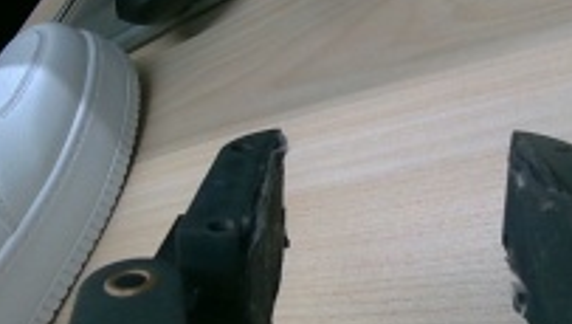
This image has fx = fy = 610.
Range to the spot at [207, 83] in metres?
roughly 0.282m
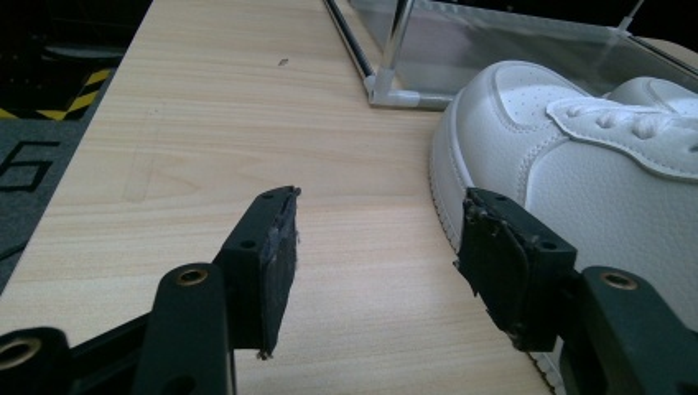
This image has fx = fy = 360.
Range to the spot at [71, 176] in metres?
roughly 0.167m
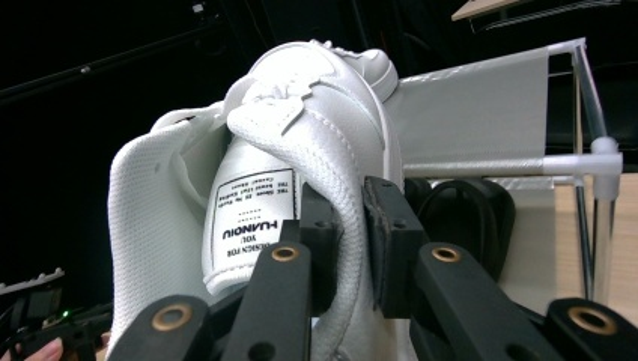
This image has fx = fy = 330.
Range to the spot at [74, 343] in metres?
roughly 0.341m
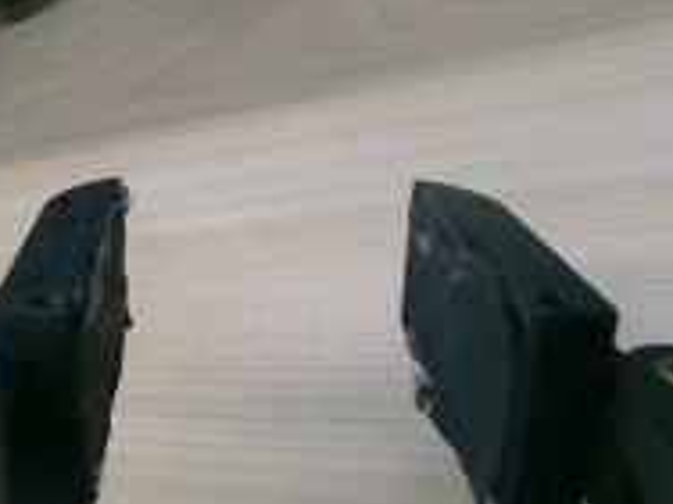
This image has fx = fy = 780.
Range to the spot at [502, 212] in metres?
roughly 0.093m
